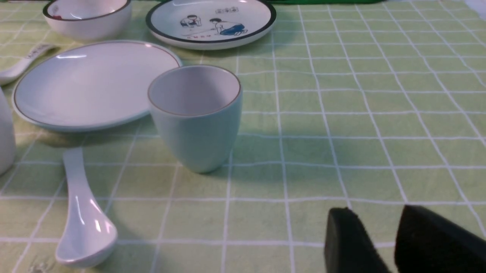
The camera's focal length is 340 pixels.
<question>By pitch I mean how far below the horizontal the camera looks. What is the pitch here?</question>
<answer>41 deg.</answer>
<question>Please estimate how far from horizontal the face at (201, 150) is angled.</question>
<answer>80 deg.</answer>
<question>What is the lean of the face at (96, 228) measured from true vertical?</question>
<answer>84 deg.</answer>
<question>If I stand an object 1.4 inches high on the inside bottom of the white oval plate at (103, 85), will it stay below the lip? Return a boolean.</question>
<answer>False</answer>
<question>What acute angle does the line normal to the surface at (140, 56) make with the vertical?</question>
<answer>23 deg.</answer>
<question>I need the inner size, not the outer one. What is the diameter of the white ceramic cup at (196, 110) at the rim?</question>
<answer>2.7 inches.</answer>
